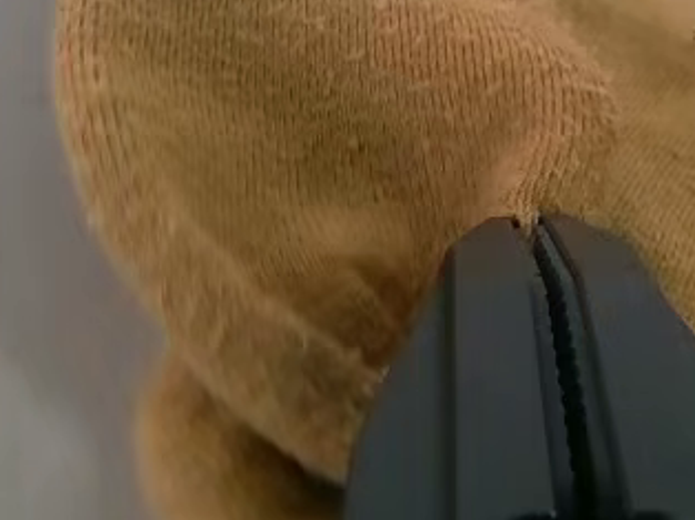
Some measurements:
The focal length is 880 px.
From the camera, how far is the fabric located at [315, 82] (millimetres)?
118 millimetres
Find the real distance, not the image one, between the spot at [638, 392] and the fabric located at [315, 82]. (in millimetres)
68 millimetres
Is the spot at [200, 45] less than 200 millimetres from the camera? (Y/N)
Y
Say whether the spot at [23, 317] is located less than 190 millimetres from the camera that shot this. (Y/N)
Y
What's the extra depth of the spot at [49, 319] beyond the spot at [401, 377] (millimetres)?
35 millimetres
Range to the spot at [576, 479] (millimetres)?
63 millimetres
Distance of the spot at [649, 310] from the lens (millimetres)?
73 millimetres
Can you tell how far the spot at [638, 392] is from the camera (millimetres)?
65 millimetres
